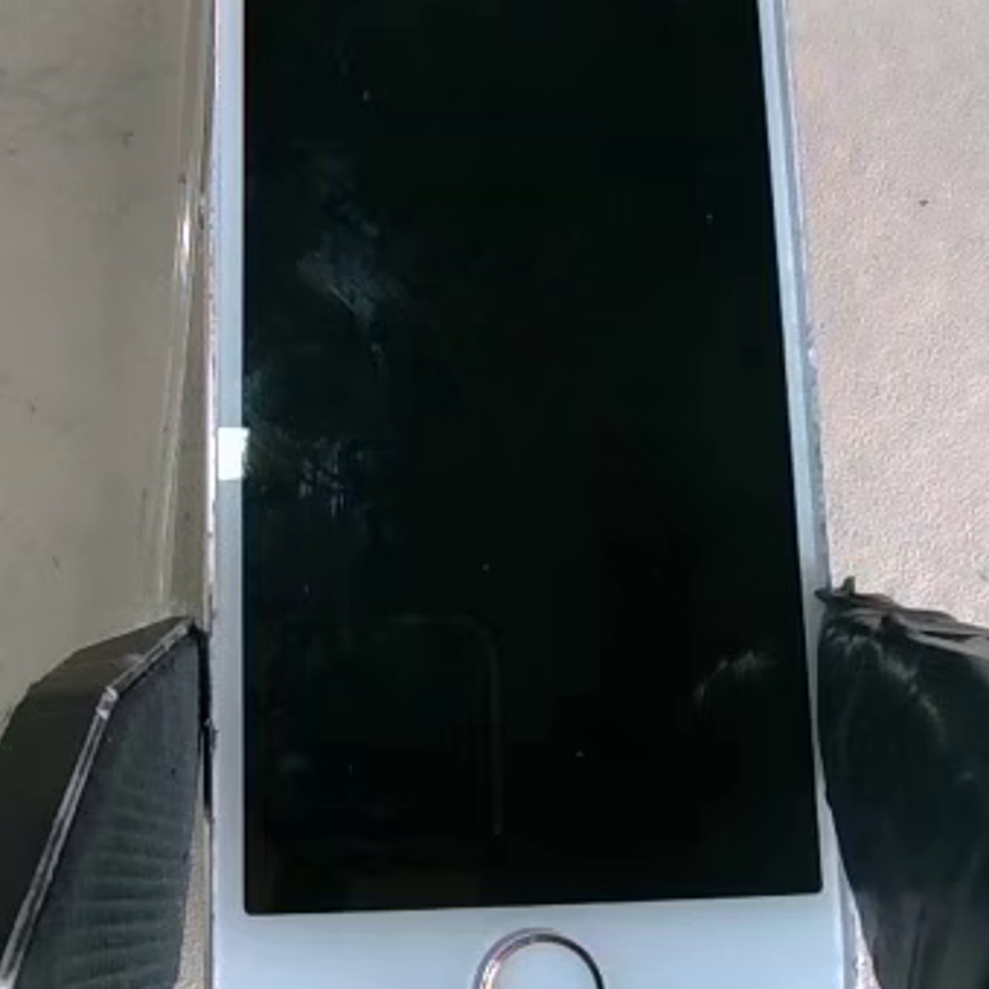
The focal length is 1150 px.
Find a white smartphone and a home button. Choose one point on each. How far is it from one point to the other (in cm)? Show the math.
White smartphone: pixel (525, 859), depth: about 9.4 cm
Home button: pixel (539, 978), depth: about 9.3 cm
Difference in the image plane: about 1.0 cm
Depth difference = 9.4 - 9.3 = 0.1 cm
Distance = sqrt(difference in the image plane^2 + depth difference^2) = sqrt(1.0^2 + 0.1^2) = 1.0 cm
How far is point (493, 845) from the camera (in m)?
0.094
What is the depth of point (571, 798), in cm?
9.5
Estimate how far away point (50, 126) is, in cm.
11.6
